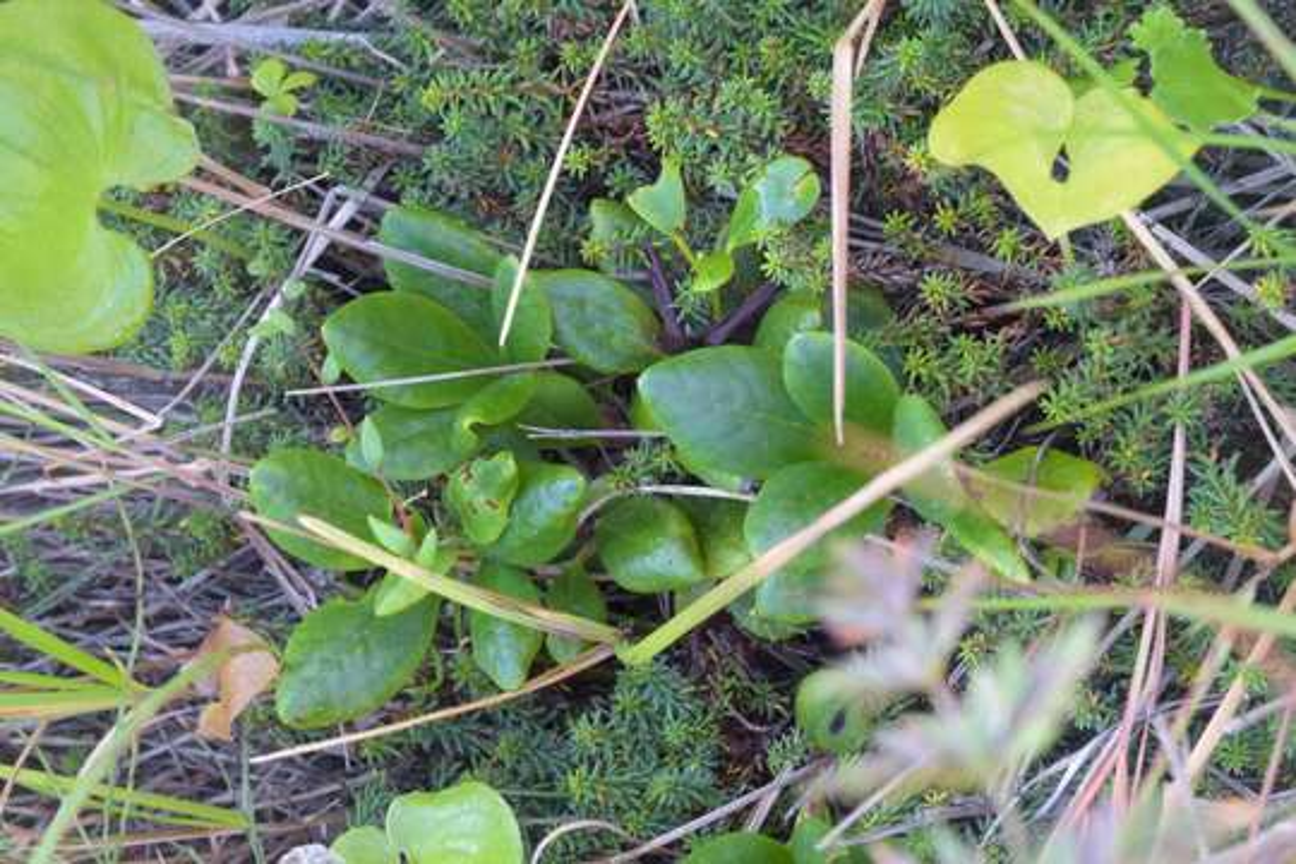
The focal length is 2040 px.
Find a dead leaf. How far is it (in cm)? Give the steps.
Location: (234, 675)
Endpoints: (217, 738), (246, 627)
Size in pixels = √((246 - 217)² + (738 - 627)²) = 115 px
Actual size ≈ 2.9 cm
Distance from the camera = focal length × actual size / size in pixels = 2040 × 2.9 / 115 = 51.4 cm
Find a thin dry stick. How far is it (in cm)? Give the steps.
Location: (447, 714)
Endpoints: (250, 762), (610, 656)
Size in pixels = √((610 - 250)² + (762 - 656)²) = 375 px
Actual size ≈ 9.1 cm
Distance from the camera = focal length × actual size / size in pixels = 2040 × 9.1 / 375 = 49.5 cm
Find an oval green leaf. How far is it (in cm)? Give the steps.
Location: (406, 349)
Endpoints: (325, 322), (488, 378)
Size in pixels = √((488 - 325)² + (378 - 322)²) = 172 px
Actual size ≈ 4.2 cm
Distance from the camera = focal length × actual size / size in pixels = 2040 × 4.2 / 172 = 49.8 cm
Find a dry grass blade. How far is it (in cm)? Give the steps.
Location: (831, 522)
Endpoints: (625, 661), (1042, 382)
Size in pixels = √((1042 - 625)² + (661 - 382)²) = 502 px
Actual size ≈ 9.9 cm
Distance from the camera = focal length × actual size / size in pixels = 2040 × 9.9 / 502 = 40.2 cm
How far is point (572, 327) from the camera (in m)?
0.501
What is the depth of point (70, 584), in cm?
55.9
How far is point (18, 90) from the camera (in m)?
0.489
